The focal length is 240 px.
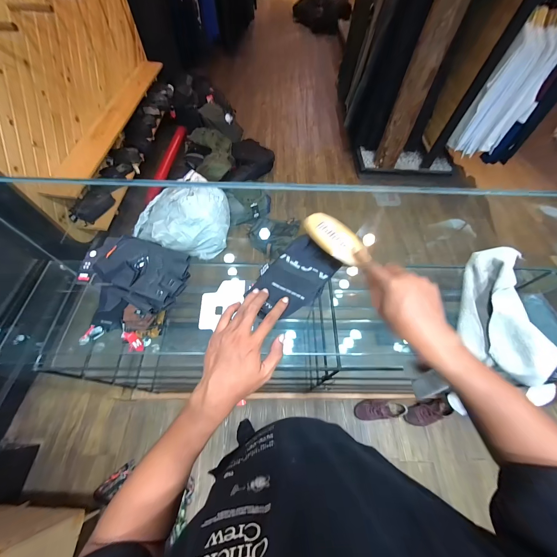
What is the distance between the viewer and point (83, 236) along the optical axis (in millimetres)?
1533

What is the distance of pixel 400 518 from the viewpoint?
219 mm

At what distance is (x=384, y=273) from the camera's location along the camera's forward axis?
1.104 ft

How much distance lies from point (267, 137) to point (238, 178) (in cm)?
90.1

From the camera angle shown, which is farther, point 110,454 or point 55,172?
point 55,172

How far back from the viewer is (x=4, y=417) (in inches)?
47.90

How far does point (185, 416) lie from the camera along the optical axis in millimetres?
323

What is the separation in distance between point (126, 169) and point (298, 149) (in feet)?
5.277

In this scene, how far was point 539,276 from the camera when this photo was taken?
0.915 meters

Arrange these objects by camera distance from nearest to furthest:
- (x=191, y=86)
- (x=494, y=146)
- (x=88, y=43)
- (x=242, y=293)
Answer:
(x=242, y=293) < (x=88, y=43) < (x=494, y=146) < (x=191, y=86)

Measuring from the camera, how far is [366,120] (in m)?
2.138

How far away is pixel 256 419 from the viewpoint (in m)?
1.313

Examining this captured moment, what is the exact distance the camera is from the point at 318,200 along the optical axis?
2.085 metres

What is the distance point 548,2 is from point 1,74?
125.82 inches

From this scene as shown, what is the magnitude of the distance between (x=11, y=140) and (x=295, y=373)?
1.821 m

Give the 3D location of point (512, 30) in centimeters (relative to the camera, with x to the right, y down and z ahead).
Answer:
(149.1, -157.9, 150.6)

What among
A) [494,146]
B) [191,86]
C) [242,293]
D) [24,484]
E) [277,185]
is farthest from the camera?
[191,86]

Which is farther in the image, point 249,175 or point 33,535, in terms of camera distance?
point 249,175

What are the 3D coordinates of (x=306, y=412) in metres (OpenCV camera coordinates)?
(0.155, 0.753, 1.325)

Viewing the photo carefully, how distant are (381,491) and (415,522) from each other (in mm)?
38

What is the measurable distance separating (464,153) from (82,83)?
115.10 inches

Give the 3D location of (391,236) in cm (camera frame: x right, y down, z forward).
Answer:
(97.5, -36.1, 204.8)

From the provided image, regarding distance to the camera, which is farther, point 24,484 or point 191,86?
point 191,86
